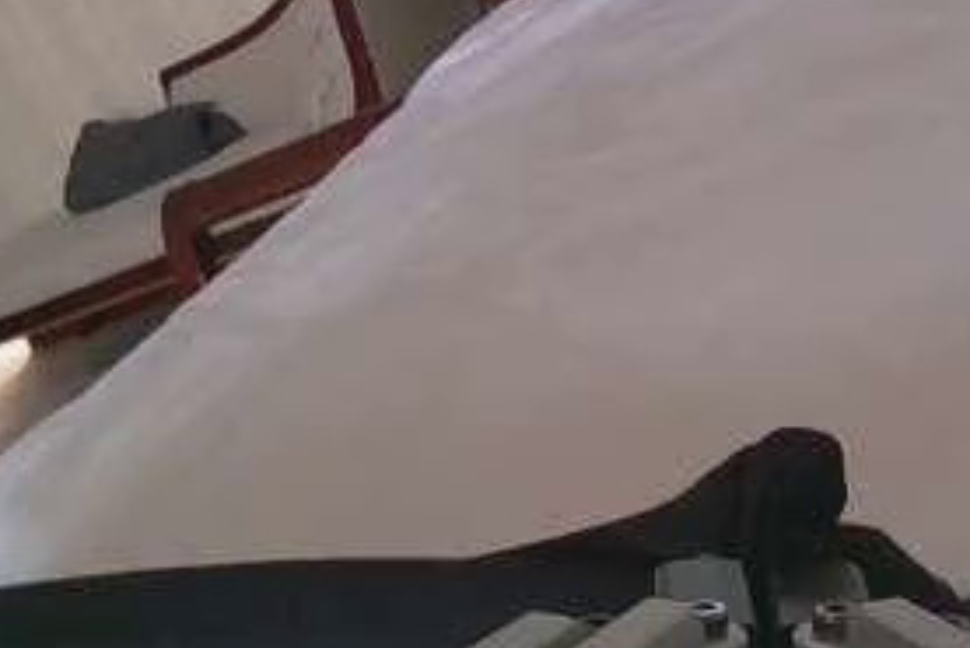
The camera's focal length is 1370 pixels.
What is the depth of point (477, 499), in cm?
48.7
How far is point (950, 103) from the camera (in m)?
0.64
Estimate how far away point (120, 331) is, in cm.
396.4
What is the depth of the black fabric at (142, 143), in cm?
366.1
